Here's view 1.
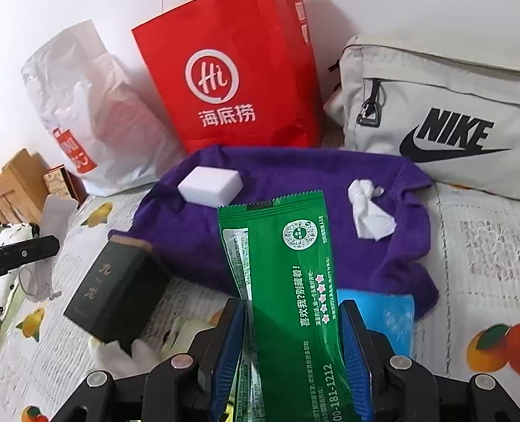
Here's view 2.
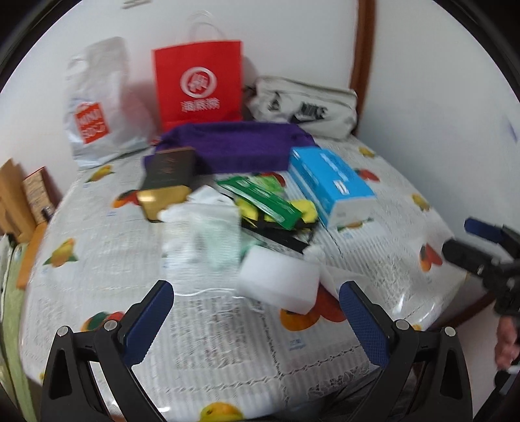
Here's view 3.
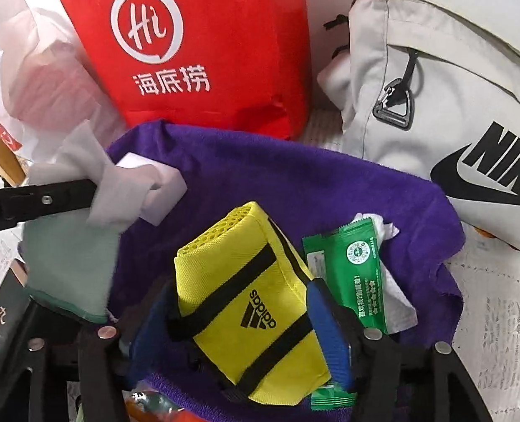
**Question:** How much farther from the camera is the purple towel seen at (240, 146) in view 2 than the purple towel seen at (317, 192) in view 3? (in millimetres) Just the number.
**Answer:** 231

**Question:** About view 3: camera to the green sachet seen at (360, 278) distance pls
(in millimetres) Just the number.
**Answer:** 158

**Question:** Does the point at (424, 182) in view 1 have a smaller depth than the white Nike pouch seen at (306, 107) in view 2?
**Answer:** yes

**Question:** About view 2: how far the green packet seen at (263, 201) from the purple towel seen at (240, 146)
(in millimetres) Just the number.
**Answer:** 249

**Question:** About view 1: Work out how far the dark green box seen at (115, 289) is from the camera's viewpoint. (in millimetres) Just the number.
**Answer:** 264

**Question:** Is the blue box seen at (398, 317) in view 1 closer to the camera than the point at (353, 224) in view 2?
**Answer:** yes

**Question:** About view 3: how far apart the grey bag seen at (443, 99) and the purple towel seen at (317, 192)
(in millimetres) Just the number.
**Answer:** 134

